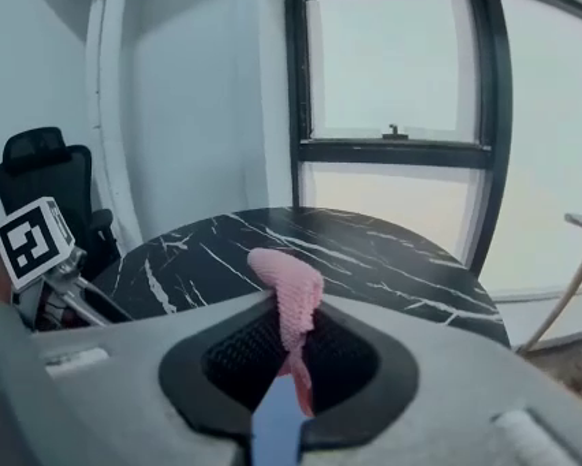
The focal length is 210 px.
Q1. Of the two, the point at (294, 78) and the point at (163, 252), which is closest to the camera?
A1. the point at (163, 252)

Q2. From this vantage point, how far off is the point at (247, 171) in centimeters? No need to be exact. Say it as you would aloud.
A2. seventy centimetres

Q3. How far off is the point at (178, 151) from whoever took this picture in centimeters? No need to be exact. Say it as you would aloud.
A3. seventy-eight centimetres

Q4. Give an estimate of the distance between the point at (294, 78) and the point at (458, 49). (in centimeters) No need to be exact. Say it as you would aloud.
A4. seventy-seven centimetres

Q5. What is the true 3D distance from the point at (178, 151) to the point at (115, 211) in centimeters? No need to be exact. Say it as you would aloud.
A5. thirty-nine centimetres

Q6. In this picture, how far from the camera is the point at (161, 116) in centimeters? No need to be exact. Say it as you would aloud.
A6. seventy-three centimetres

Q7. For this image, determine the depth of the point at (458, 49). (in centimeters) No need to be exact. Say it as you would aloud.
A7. fifty-one centimetres

